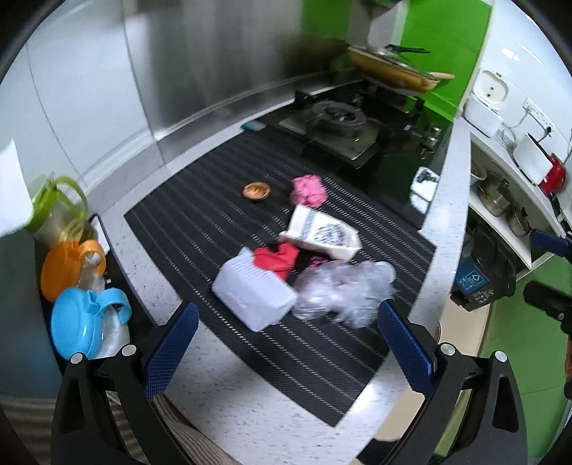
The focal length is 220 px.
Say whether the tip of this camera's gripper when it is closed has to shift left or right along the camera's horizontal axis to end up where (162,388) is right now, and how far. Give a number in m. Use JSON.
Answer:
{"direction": "left", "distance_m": 0.048}

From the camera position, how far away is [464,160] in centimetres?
46.1

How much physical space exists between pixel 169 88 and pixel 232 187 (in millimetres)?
226

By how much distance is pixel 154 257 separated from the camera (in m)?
0.26

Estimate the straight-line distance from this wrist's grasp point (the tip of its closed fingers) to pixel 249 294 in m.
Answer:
0.07

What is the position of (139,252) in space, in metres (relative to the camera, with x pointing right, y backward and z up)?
(-0.214, -0.266, -0.014)

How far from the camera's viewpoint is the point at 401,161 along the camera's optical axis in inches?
15.45

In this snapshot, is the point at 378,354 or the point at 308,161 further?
the point at 308,161

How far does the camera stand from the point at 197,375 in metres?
0.20

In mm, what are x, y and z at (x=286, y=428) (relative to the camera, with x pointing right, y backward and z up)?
(-2, -171, -196)

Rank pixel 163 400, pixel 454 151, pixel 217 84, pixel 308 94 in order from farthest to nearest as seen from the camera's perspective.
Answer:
pixel 454 151 → pixel 308 94 → pixel 217 84 → pixel 163 400

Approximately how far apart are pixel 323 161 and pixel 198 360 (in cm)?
36.0

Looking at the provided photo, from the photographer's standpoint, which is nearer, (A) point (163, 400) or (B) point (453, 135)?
(A) point (163, 400)

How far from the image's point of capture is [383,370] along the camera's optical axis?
0.678ft

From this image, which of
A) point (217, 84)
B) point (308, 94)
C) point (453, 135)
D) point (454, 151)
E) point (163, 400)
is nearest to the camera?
point (163, 400)

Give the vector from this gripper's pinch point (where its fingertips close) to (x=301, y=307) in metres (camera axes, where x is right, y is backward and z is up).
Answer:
(0.015, -0.091, -0.032)

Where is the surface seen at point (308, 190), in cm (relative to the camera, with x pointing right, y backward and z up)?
(2.7, -28.7, 6.9)

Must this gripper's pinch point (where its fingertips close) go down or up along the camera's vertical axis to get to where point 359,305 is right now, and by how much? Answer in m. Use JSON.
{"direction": "down", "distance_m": 0.031}

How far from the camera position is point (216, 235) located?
0.29 meters

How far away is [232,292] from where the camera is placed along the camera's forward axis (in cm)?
19.9

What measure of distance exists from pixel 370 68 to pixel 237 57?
39.3 centimetres

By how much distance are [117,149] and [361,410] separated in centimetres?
51.5

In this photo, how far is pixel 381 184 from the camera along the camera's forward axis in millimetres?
351

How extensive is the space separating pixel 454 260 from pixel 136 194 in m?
0.56

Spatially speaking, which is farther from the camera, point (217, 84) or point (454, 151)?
point (454, 151)

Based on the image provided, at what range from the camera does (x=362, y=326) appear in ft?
0.71

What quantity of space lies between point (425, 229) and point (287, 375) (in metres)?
0.30
